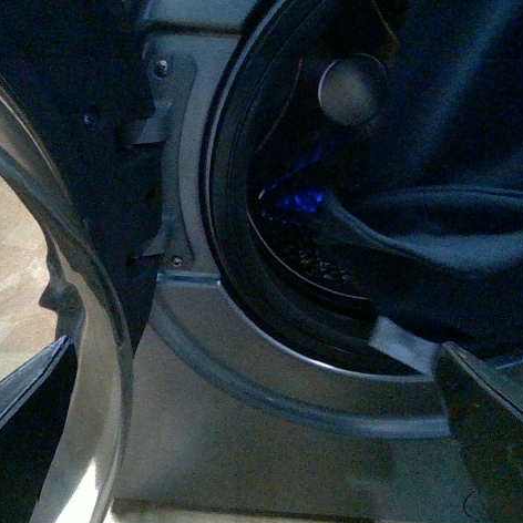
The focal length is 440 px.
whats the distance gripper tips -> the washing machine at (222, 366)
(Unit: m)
Approximately 0.349 metres

